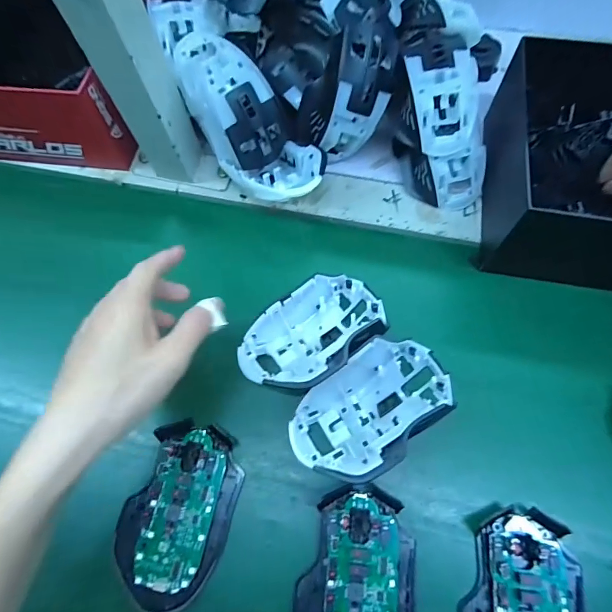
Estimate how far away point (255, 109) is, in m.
0.305
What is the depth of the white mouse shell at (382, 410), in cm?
27.4
